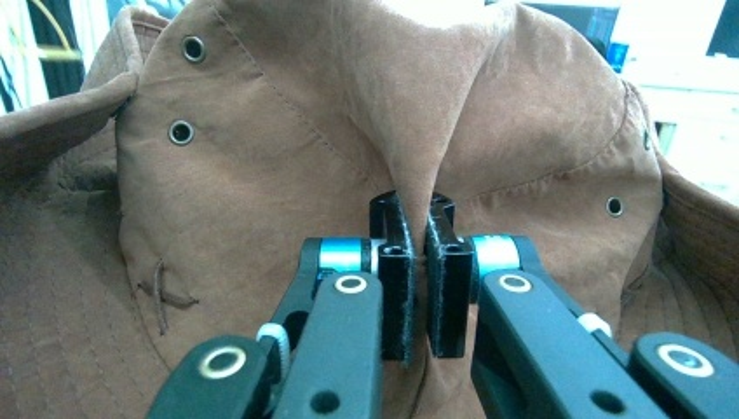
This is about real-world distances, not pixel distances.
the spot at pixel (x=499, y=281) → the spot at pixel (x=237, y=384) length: 0.05m
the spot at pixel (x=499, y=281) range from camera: 0.07m
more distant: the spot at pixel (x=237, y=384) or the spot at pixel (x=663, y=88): The spot at pixel (x=663, y=88)
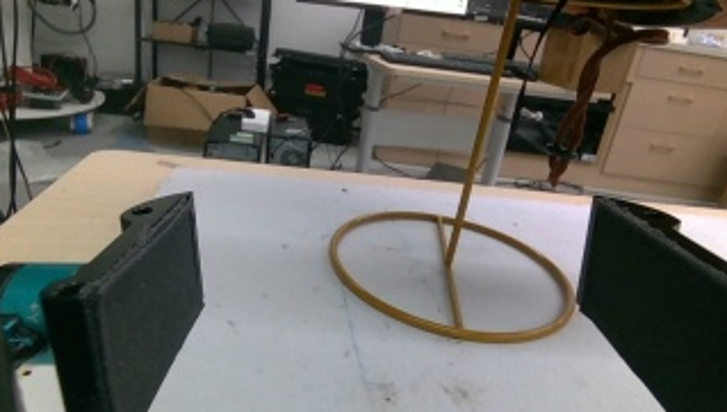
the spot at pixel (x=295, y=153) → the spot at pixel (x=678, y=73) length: 2.30m
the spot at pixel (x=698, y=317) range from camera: 0.07m
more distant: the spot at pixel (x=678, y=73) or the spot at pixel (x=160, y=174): The spot at pixel (x=678, y=73)
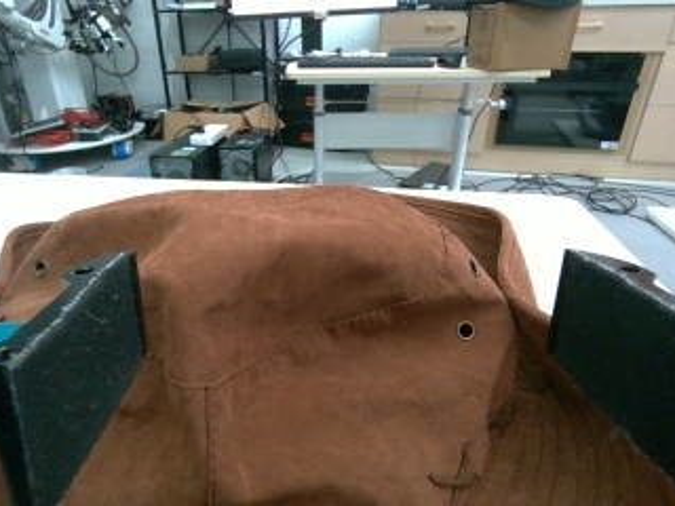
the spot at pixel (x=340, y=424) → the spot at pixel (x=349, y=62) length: 1.53m
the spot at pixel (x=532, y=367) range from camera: 0.20m
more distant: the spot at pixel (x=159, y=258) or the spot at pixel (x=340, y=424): The spot at pixel (x=340, y=424)
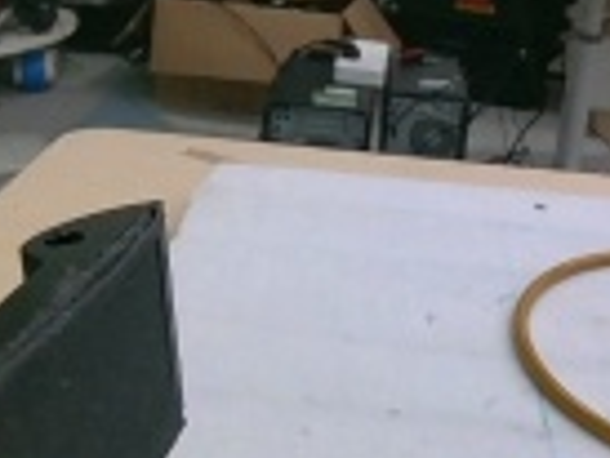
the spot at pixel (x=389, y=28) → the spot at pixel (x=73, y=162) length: 2.36m
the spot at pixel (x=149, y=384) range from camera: 0.10m
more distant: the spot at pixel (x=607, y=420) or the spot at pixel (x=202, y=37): The spot at pixel (x=202, y=37)
